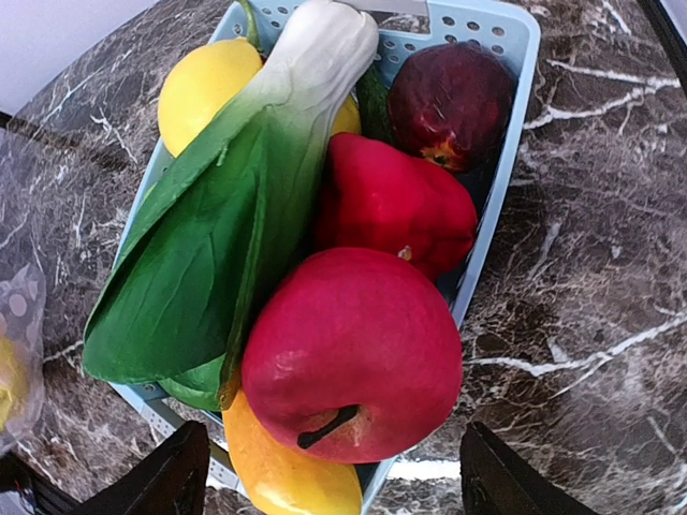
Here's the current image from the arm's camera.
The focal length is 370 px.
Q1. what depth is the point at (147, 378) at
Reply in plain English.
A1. In this image, the depth of the point at (147, 378) is roughly 9.6 centimeters.

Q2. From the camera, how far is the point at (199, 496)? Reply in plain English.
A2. Along the camera's viewing axis, the point at (199, 496) is 8.2 centimeters out.

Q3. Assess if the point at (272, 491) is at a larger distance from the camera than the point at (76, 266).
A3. No

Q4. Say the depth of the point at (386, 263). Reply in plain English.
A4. From the lens, the point at (386, 263) is about 11.7 centimeters away.

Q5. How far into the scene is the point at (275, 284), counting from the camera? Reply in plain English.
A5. The point at (275, 284) is at a depth of 12.9 centimeters.

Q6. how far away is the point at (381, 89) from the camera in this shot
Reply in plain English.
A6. The point at (381, 89) lies at roughly 22.7 centimeters from the camera.

